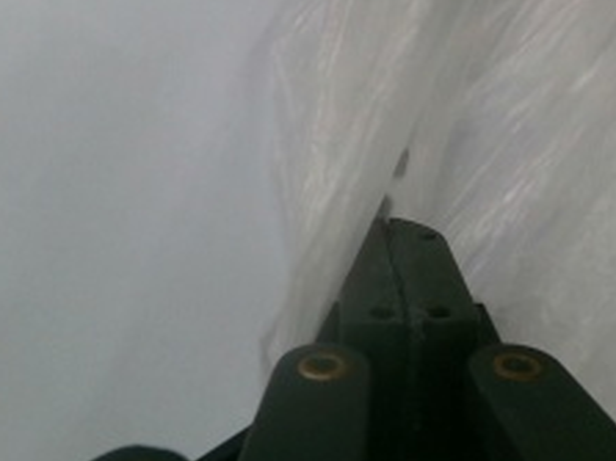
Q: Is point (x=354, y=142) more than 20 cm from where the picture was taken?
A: No
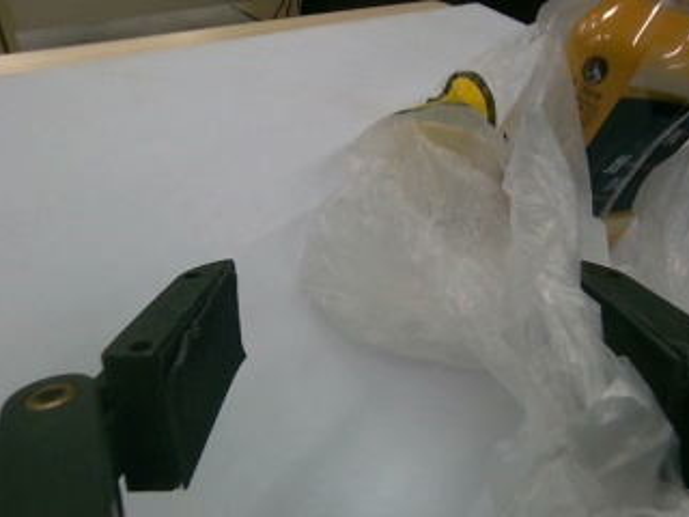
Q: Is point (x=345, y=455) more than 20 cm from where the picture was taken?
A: No
